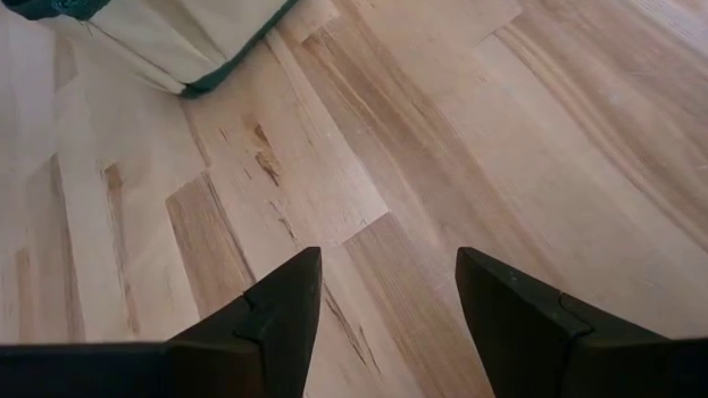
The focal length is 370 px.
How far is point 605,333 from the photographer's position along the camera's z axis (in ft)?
0.189

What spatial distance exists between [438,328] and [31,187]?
368 millimetres

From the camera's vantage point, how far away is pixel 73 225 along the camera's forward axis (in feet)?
0.959

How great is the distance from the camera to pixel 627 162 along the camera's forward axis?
167 mm

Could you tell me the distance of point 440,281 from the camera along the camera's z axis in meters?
0.182

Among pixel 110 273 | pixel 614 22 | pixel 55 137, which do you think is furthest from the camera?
pixel 55 137

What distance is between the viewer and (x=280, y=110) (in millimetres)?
251

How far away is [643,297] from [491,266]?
0.365 ft

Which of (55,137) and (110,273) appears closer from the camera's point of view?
(110,273)

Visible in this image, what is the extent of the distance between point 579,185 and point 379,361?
0.129 m

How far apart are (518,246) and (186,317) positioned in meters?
0.198

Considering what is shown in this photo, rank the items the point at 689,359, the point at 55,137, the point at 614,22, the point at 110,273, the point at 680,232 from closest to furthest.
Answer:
the point at 689,359 → the point at 680,232 → the point at 614,22 → the point at 110,273 → the point at 55,137

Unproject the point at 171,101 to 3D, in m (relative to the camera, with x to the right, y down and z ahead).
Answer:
(-0.146, -0.078, 0.293)

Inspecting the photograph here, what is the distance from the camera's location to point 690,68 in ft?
0.552

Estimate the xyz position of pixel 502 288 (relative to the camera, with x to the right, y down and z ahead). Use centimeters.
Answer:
(3.2, 1.9, 7.7)

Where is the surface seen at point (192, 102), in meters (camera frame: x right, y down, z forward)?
(-0.125, -0.074, 0.284)

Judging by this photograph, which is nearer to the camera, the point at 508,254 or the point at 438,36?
the point at 508,254

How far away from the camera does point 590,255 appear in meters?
0.162

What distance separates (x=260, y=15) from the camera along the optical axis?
0.238 m

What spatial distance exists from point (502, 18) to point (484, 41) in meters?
0.017

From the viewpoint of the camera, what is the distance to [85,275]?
27.1 cm

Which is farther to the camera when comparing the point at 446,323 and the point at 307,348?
the point at 446,323

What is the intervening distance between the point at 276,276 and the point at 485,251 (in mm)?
126
